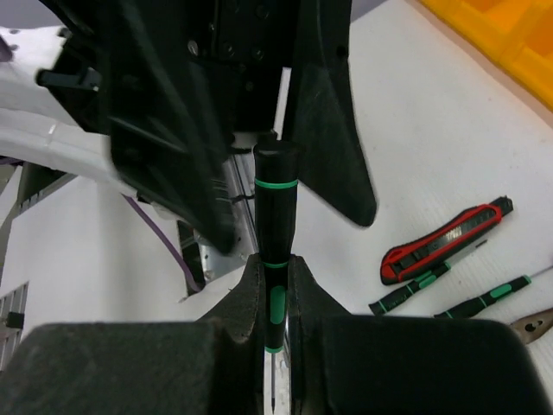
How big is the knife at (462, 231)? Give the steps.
Actual span: about 15.6 cm
Edge pixels: (380, 275), (512, 206)
Span in the image = sqrt((512 - 380)^2 + (275 - 206)^2) = 149 px
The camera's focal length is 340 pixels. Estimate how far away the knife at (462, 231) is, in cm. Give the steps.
Distance = focal length * actual span / span in the image = 340 * 15.6 / 149 = 35.6 cm
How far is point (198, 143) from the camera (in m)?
0.108
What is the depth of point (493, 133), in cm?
40.5
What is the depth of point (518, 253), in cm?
34.5
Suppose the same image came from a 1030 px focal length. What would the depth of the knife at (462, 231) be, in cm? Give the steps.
Distance = focal length * actual span / span in the image = 1030 * 15.6 / 149 = 107.8 cm
